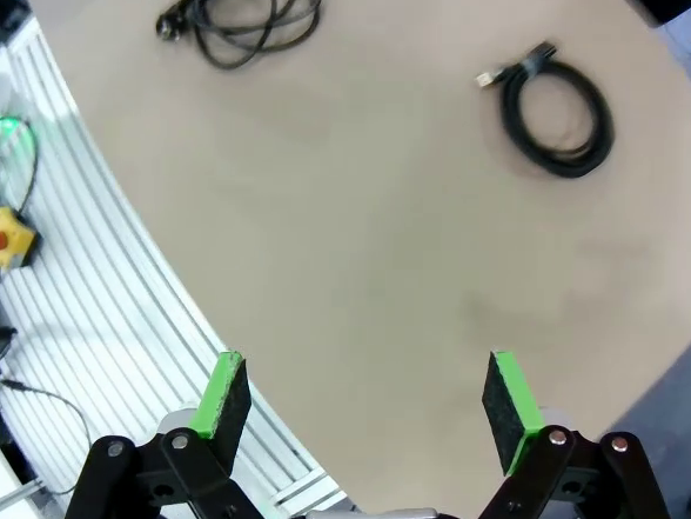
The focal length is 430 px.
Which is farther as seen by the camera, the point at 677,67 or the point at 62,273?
the point at 62,273

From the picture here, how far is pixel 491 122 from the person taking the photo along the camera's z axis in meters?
0.380

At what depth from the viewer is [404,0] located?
0.388 metres

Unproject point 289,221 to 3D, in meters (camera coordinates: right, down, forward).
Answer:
(-0.052, -0.035, 0.398)

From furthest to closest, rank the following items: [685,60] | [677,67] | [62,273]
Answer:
[685,60]
[62,273]
[677,67]

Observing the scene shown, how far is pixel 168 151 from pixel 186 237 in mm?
94

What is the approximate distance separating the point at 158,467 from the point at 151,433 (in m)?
0.567

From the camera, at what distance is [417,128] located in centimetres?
38.7

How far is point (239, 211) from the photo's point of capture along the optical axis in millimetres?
403

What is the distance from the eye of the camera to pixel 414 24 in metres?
0.387

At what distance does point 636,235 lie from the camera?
0.365m

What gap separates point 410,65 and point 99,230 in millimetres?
498

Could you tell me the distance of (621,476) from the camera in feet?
0.255

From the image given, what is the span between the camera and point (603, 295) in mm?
368

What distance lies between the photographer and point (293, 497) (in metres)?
0.537

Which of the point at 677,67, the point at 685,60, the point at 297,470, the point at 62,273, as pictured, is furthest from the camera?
the point at 685,60

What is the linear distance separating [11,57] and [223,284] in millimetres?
761

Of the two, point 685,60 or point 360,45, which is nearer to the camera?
point 360,45

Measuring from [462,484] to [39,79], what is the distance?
919 millimetres

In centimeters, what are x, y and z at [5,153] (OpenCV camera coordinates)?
(-64.4, -20.0, 60.7)

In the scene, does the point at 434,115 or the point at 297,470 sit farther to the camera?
the point at 297,470

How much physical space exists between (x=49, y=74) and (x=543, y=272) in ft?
2.761

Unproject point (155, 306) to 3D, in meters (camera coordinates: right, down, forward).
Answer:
(-0.268, 0.066, 0.563)
